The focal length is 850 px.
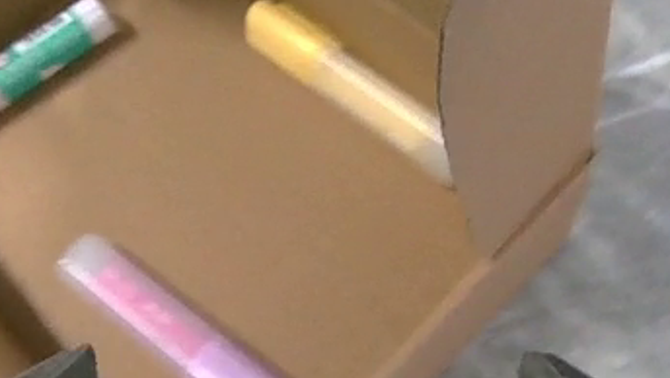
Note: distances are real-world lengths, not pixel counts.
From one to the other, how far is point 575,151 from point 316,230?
0.393 feet

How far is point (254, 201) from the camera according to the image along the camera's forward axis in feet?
1.157

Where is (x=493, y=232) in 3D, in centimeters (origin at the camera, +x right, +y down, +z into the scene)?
(4.6, 1.3, 24.4)

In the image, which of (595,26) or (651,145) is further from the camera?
(651,145)

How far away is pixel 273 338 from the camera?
32.4 centimetres

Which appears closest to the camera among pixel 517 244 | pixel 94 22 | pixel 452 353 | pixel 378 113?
pixel 517 244

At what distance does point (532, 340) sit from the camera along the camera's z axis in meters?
0.314

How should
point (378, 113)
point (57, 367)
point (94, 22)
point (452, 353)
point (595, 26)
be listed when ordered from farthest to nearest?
1. point (94, 22)
2. point (378, 113)
3. point (452, 353)
4. point (595, 26)
5. point (57, 367)

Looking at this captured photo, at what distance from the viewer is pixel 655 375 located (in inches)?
11.91

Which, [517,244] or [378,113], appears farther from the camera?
[378,113]

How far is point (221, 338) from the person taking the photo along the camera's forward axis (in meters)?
0.317

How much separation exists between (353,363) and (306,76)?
0.127m

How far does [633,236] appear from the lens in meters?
0.328

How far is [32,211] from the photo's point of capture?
1.192 feet

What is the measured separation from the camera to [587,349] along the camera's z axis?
31.0cm

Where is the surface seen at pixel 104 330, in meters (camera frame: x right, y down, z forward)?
(-0.092, 0.057, 0.334)

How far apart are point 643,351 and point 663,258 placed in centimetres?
3.9

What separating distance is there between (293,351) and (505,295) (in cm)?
8.3

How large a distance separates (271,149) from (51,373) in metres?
0.240

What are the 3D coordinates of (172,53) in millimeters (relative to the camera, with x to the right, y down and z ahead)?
(-74, -61, 392)

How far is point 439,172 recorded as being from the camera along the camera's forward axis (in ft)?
1.125

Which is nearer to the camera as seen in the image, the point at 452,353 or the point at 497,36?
the point at 497,36

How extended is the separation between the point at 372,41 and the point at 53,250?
0.157 meters
